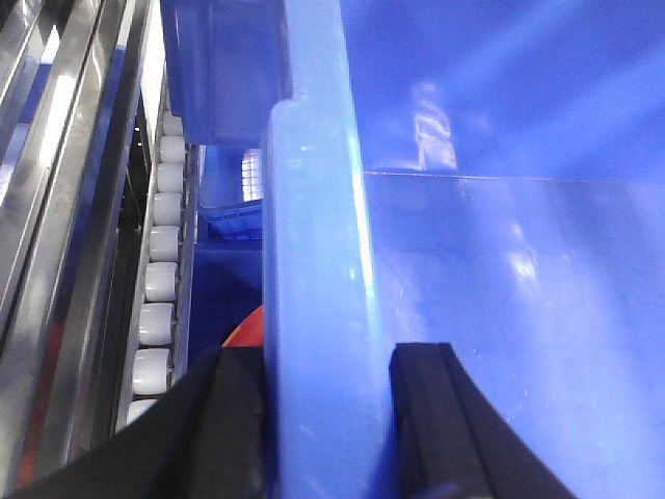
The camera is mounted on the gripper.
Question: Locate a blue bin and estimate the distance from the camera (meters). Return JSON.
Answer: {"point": [499, 260], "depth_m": 0.318}

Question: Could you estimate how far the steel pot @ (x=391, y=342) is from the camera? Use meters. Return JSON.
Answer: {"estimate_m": null}

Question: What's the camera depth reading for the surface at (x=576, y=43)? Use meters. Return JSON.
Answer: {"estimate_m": 0.257}

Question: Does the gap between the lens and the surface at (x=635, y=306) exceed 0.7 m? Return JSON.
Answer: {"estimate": false}

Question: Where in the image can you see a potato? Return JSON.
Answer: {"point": null}

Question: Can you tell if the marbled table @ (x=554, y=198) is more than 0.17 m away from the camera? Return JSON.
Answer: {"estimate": null}

